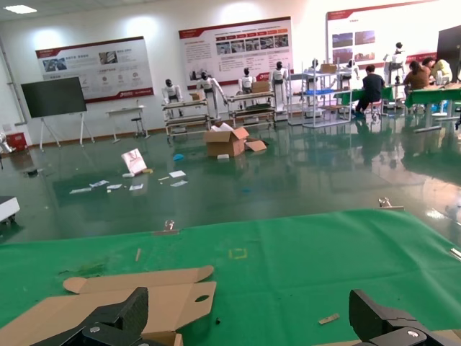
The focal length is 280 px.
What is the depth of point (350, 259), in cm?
56.0
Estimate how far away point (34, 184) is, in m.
4.283
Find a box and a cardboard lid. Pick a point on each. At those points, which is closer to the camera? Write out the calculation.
Box: at (223, 142), depth ~ 431.9 cm
Cardboard lid: at (167, 277), depth ~ 56.6 cm
Compare the depths: 56.6 < 431.9
Closer: cardboard lid
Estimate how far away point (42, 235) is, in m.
2.657
